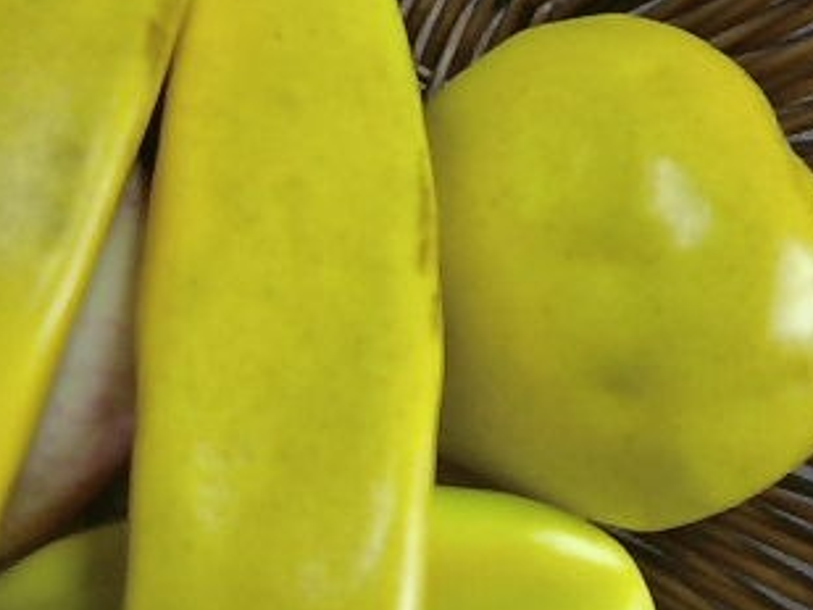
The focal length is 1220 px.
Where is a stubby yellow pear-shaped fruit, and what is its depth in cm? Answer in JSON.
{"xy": [656, 343], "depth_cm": 15.7}
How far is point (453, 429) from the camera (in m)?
0.173
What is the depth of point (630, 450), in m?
0.161
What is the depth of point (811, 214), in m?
0.166
